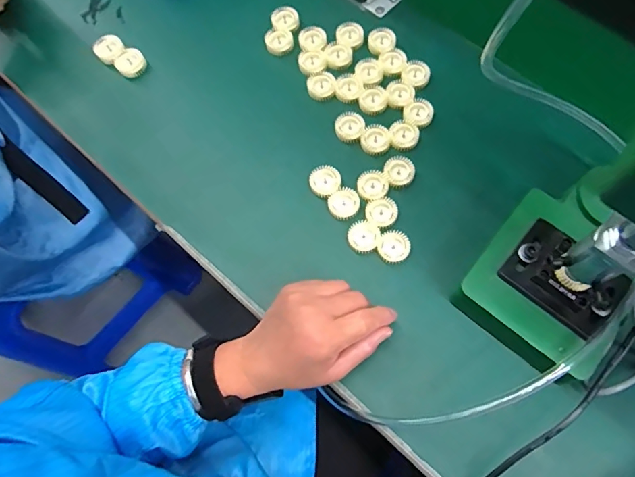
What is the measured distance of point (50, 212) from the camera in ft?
2.381

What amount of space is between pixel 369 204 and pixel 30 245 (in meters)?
0.538

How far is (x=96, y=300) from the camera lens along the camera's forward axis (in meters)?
1.304

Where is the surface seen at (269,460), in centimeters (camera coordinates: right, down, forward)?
(-5.4, 25.9, 53.7)

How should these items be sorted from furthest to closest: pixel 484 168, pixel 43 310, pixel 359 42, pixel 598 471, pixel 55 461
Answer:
pixel 43 310 > pixel 359 42 > pixel 484 168 > pixel 598 471 > pixel 55 461

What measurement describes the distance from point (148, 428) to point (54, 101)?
0.389m

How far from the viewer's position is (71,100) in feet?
1.780

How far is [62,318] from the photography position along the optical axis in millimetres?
1268

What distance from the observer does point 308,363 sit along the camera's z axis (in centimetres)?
35.3

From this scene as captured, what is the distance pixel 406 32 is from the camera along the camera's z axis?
0.531m

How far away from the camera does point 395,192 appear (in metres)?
0.455

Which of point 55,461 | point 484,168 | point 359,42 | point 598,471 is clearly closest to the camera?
point 55,461

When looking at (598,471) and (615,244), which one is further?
(598,471)

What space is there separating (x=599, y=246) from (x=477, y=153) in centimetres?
21.4

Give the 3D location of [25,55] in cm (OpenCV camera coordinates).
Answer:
(-34.4, -21.7, 57.2)

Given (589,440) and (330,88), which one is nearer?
(589,440)

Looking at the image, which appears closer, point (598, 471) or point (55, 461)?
point (55, 461)

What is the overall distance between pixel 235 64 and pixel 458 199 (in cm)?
29.8

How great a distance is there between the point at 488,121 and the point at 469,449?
0.338 metres

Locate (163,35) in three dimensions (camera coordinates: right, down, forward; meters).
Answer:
(-0.181, -0.242, 0.559)

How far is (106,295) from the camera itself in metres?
1.315

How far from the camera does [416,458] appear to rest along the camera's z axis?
376mm

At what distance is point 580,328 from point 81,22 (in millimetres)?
636
